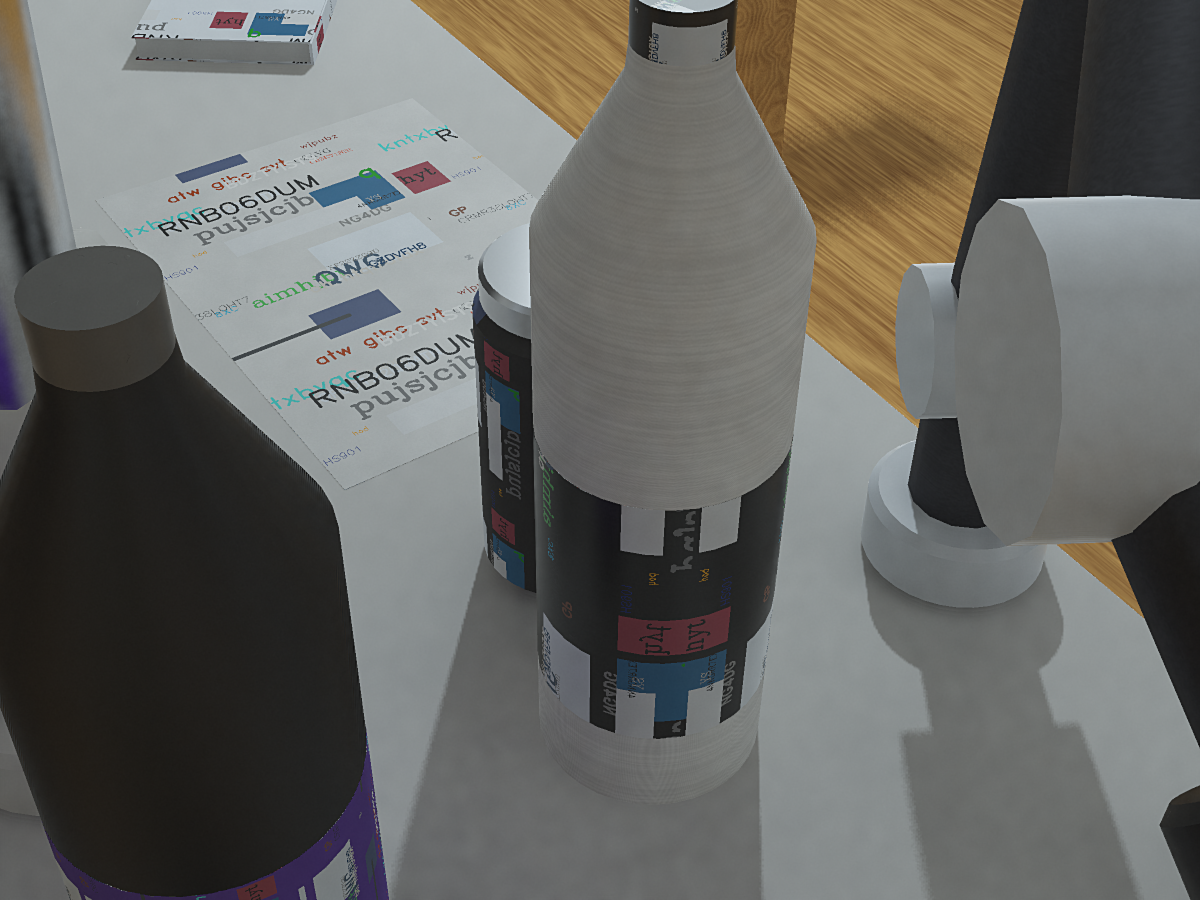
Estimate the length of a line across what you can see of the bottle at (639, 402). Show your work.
Actual span: about 8.4 cm
Endpoints: (533, 402), (796, 402)
Span in pixels = 796 - 533 = 263 px
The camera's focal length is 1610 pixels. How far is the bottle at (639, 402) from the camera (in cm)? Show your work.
Distance from the camera = focal length * actual span / span in pixels = 1610 * 8.4 / 263 = 51.4 cm
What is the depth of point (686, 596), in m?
0.54
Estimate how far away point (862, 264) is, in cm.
213.6
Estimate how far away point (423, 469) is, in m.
0.75
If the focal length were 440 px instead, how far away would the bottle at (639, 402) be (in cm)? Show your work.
Distance from the camera = focal length * actual span / span in pixels = 440 * 8.4 / 263 = 14.1 cm
